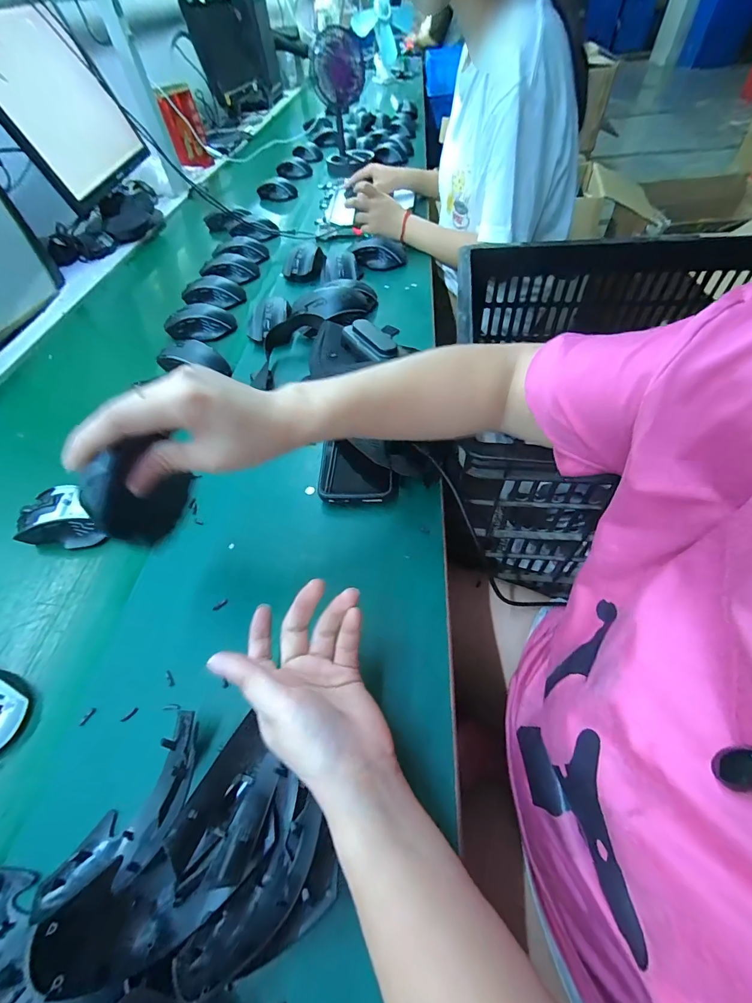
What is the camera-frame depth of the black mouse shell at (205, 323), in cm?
63.2
